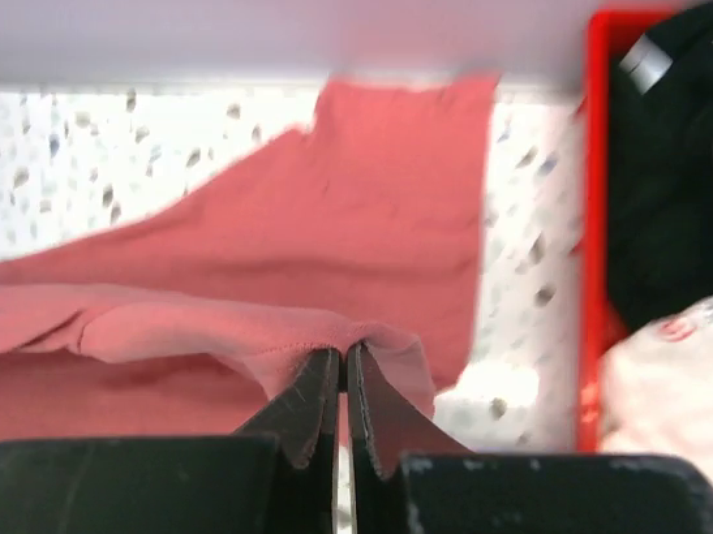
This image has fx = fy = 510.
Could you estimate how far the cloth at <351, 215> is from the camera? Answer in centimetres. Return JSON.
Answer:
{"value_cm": 50.5}
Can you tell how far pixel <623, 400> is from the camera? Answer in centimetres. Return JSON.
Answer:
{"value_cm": 40.6}
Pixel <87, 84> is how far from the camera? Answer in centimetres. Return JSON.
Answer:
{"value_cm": 61.3}
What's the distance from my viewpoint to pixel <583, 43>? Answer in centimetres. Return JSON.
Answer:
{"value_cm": 51.5}
